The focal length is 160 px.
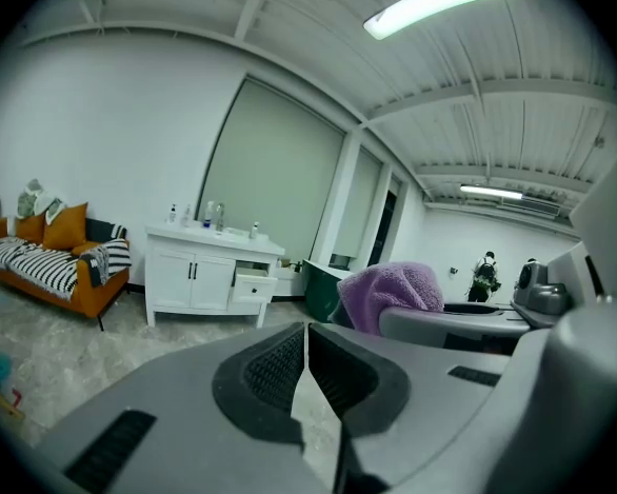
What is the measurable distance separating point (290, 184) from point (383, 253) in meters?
2.514

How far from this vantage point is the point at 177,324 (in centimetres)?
99.0

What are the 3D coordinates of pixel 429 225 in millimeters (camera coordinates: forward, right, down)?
(3758, 3305, -574)

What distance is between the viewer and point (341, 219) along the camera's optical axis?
2.223m

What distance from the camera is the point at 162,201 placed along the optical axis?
41.54 inches

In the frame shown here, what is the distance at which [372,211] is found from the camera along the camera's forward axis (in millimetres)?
2745

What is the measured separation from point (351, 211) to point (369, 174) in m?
0.765

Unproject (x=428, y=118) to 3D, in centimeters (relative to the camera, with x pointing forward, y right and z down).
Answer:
(150.3, 163.4, -174.2)

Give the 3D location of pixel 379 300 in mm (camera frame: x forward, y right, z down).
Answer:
(117, 56, 43)

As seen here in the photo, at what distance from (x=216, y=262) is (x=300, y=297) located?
1.376m

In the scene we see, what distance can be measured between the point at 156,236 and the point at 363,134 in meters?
2.743

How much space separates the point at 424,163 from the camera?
2562 mm

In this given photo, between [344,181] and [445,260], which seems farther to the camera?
[445,260]

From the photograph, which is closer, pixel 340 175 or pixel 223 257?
pixel 223 257

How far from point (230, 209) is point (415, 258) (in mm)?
4541

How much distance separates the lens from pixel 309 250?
2291 mm

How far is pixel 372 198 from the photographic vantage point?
8.894 feet

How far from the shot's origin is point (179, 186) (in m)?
1.106

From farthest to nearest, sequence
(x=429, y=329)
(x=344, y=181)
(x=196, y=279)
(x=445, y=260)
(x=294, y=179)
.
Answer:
(x=445, y=260) → (x=344, y=181) → (x=294, y=179) → (x=196, y=279) → (x=429, y=329)

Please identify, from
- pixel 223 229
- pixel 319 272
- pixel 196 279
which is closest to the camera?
pixel 196 279

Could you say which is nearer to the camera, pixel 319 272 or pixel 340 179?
pixel 319 272

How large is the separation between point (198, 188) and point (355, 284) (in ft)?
5.186

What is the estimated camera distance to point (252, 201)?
5.488 feet
